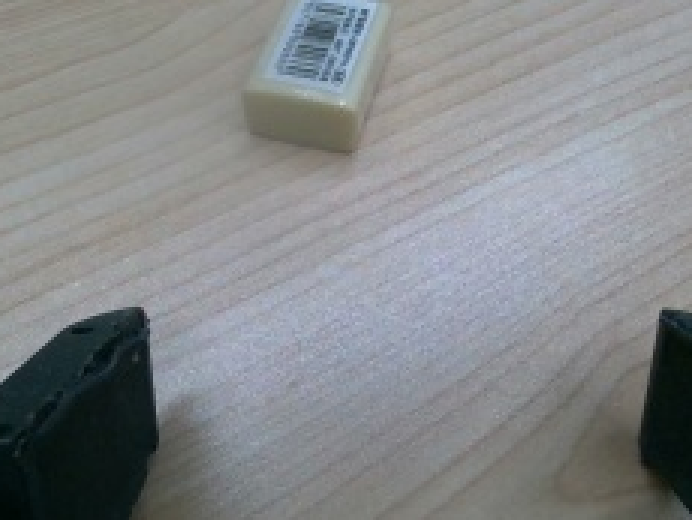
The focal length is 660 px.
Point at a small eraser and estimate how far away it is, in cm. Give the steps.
Location: (323, 61)
Endpoints: (264, 49), (375, 87)
Span in the image = sqrt((375 - 264)^2 + (87 - 49)^2) = 117 px
Physical span ≈ 2.3 cm
Distance = focal length * physical span / span in the image = 660 * 2.3 / 117 = 13.0 cm
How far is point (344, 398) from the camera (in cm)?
10.8
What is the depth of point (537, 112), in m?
0.138
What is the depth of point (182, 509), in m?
0.099
